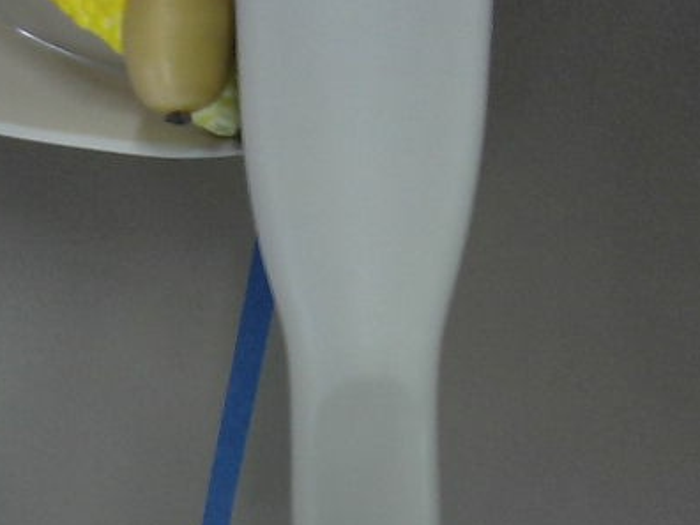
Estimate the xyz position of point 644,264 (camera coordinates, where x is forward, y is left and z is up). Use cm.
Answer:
(21.8, -7.6, -0.1)

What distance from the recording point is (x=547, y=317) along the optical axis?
22.8 cm

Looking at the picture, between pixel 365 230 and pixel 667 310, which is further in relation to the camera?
pixel 667 310

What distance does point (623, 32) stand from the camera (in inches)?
8.23

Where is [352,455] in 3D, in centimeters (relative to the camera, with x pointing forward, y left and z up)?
(11.9, 0.0, -2.8)

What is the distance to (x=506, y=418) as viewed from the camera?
23.7 centimetres

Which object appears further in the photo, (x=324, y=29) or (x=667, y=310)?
(x=667, y=310)

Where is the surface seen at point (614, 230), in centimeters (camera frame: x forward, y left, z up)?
(21.9, -6.8, 0.8)

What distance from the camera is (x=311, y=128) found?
116 mm

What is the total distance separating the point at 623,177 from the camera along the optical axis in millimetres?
215

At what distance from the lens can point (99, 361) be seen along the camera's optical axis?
276 millimetres

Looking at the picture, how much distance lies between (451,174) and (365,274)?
0.76 inches

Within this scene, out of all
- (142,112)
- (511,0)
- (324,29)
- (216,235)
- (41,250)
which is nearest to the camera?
(324,29)

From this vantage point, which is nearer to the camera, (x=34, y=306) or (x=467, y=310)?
(x=467, y=310)

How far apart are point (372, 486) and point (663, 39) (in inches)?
5.64

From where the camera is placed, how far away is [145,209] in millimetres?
259

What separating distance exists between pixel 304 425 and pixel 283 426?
144 mm

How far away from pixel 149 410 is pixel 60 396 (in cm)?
3.6

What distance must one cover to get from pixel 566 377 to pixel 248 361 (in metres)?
0.097

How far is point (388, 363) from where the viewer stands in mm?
119

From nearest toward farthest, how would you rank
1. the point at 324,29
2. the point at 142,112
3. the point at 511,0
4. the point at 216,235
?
the point at 324,29 < the point at 142,112 < the point at 511,0 < the point at 216,235

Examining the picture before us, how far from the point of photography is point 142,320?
267 mm
